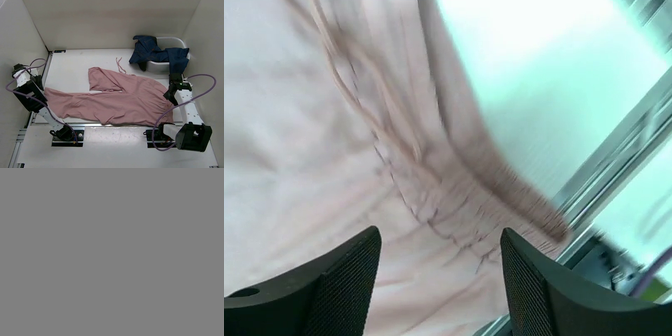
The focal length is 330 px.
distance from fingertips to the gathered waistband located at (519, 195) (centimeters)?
I'd put it at 12.9 centimeters.

